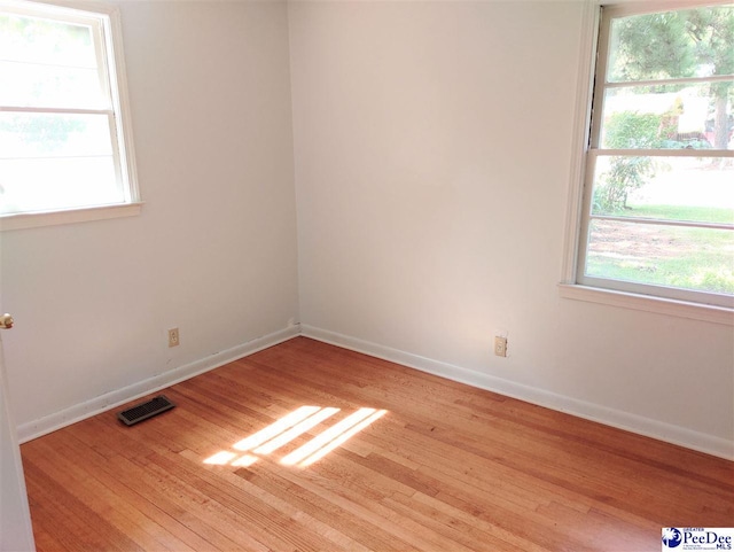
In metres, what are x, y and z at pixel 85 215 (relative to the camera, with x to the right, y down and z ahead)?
(-1.45, -0.31, 2.77)

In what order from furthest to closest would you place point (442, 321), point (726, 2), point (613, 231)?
point (442, 321)
point (613, 231)
point (726, 2)

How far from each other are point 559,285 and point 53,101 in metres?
2.73

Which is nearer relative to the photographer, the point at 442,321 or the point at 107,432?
the point at 107,432

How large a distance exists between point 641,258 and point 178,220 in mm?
2560

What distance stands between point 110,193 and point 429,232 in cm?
183

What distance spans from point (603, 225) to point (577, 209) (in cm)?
16

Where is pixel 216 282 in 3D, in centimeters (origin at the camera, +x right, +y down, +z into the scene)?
(-98, 4, 350)

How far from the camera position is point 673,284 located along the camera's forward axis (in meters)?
2.60

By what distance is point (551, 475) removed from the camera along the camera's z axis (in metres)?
2.41

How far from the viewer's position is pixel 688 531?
2.09 m

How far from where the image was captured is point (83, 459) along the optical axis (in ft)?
8.35

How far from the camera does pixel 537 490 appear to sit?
7.60 ft

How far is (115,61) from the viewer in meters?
2.80

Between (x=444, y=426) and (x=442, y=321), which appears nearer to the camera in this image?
(x=444, y=426)

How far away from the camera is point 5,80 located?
8.18ft

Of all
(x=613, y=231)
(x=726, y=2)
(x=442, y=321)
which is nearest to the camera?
(x=726, y=2)

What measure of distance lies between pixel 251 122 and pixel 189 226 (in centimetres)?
81

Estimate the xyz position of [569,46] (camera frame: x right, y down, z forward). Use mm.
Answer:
(983, -1114, 2621)

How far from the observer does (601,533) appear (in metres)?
2.08

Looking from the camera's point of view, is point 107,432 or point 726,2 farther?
point 107,432

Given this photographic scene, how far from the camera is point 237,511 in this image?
2195 millimetres

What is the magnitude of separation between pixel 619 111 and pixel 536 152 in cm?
43
